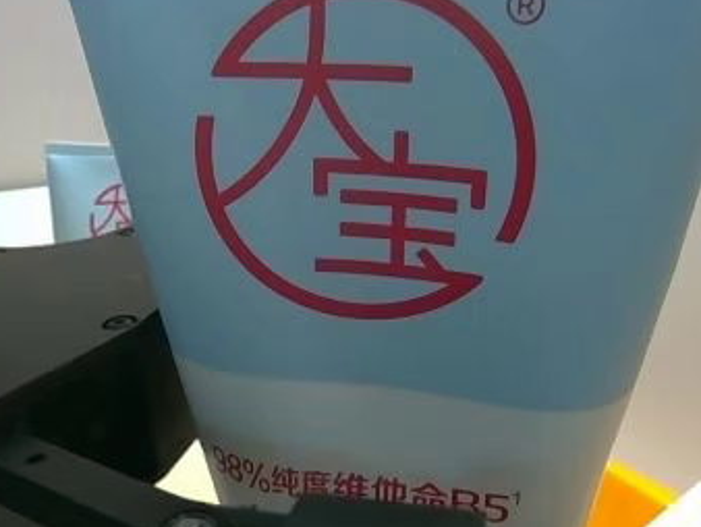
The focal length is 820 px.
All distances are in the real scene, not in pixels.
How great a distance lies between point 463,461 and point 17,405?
0.055m

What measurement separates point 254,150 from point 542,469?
52 millimetres

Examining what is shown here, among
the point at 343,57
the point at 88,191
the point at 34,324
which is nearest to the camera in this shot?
the point at 343,57

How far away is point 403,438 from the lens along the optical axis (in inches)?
3.94

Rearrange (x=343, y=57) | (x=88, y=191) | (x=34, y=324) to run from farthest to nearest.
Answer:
(x=88, y=191) > (x=34, y=324) > (x=343, y=57)

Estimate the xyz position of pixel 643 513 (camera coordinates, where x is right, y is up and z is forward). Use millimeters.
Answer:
(147, -125, 399)

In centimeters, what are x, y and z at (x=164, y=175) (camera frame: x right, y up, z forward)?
(-2.2, 1.0, 9.6)

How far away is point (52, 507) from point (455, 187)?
62 millimetres

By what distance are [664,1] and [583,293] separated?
0.030m

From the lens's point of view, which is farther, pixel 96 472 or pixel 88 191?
pixel 88 191

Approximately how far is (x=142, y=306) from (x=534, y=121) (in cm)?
6.7

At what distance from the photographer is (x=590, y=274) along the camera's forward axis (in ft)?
0.290

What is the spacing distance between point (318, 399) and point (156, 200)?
0.102 feet

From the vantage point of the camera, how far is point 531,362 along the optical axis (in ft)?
0.307

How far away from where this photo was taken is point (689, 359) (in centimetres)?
47.8

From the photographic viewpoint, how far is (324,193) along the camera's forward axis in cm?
9.0

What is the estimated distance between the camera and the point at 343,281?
9.4 centimetres

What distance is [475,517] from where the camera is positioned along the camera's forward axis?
89 millimetres

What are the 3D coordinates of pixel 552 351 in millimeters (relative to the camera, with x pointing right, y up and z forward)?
(23, -10, 93)

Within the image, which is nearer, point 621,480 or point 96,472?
point 96,472

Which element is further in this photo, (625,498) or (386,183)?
(625,498)

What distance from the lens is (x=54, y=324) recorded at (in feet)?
0.379

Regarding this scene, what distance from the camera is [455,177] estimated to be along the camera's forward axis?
8.6 centimetres
